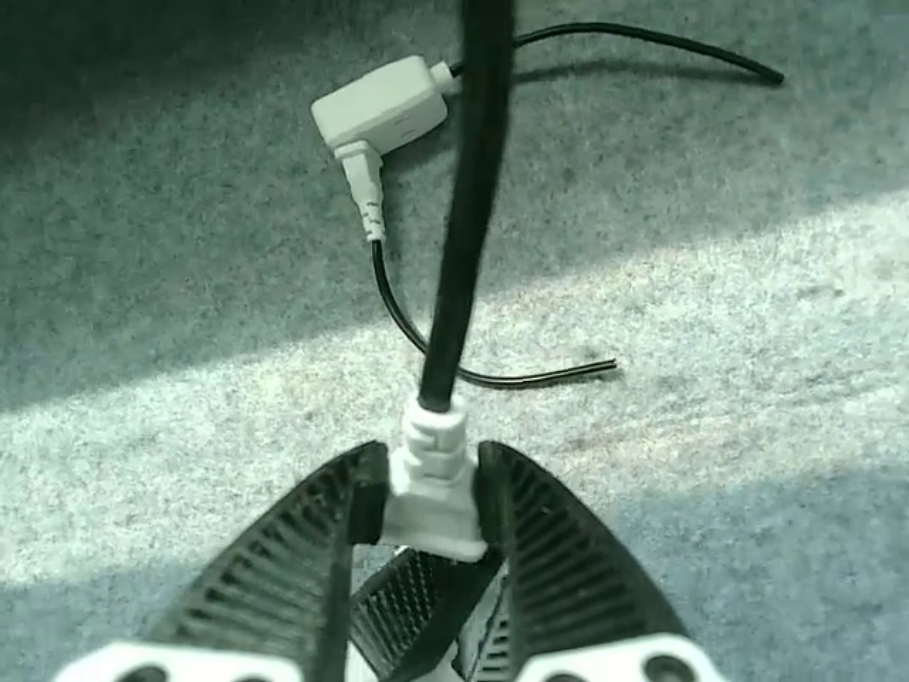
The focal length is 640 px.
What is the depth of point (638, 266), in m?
0.245
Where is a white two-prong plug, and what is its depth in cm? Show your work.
Position in the image: (428, 500)
Edge pixels: (389, 468), (473, 479)
Apparent span = √((473 - 389)² + (479 - 468)²) = 85 px
True span ≈ 1.5 cm
Distance from the camera = focal length · true span / apparent span = 640 · 1.5 / 85 = 11.3 cm
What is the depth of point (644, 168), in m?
0.248
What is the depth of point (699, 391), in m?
0.237
